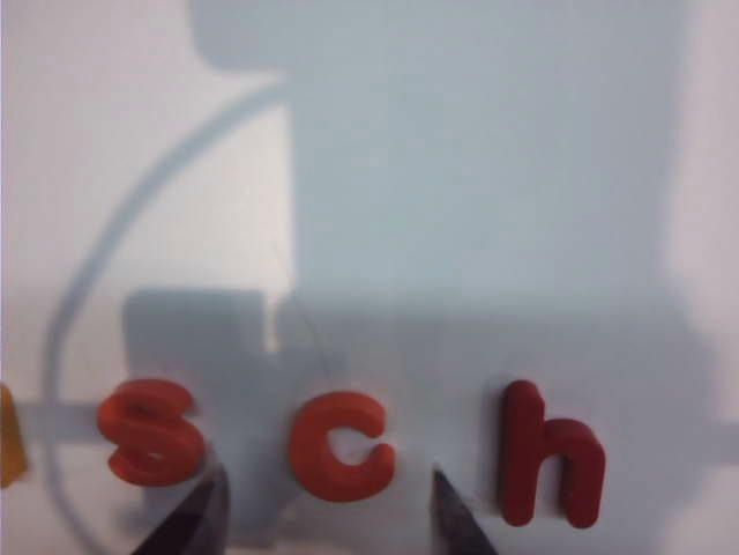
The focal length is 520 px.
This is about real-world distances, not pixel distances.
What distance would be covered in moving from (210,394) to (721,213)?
0.110 metres

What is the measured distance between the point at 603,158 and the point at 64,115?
0.333ft

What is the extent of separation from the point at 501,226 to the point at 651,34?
4.2cm

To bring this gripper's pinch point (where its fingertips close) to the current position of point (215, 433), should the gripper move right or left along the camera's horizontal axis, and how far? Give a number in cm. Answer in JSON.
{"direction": "left", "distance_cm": 2.7}

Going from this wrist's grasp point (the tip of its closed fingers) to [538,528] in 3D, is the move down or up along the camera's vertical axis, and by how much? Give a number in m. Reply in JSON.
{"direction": "down", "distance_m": 0.021}

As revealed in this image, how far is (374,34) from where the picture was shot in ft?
0.307

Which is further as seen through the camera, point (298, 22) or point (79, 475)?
point (79, 475)

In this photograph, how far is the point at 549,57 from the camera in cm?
9.4

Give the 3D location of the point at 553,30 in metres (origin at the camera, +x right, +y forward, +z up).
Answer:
(0.031, 0.093, 0.043)

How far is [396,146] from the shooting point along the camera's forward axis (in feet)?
0.325

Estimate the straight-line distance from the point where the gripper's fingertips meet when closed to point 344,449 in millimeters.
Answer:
21

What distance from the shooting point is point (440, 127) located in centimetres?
9.8

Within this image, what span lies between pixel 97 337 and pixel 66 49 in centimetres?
5.7

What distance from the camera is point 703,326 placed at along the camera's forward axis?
0.107 metres

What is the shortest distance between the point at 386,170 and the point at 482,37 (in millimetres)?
29

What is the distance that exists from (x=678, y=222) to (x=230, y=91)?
3.47 inches

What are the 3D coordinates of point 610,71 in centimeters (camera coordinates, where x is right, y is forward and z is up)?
(4.2, 9.4, 3.6)

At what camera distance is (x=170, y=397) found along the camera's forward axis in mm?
111

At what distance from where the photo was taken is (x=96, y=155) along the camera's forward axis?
3.99 inches

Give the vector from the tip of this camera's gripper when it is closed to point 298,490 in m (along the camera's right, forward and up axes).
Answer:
(-0.009, 0.025, -0.012)

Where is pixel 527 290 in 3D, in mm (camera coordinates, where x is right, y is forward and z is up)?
(30, 106, -3)

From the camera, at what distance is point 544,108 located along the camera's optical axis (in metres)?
0.096

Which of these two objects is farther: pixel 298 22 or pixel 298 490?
pixel 298 490

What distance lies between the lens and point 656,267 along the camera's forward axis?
10.4 centimetres
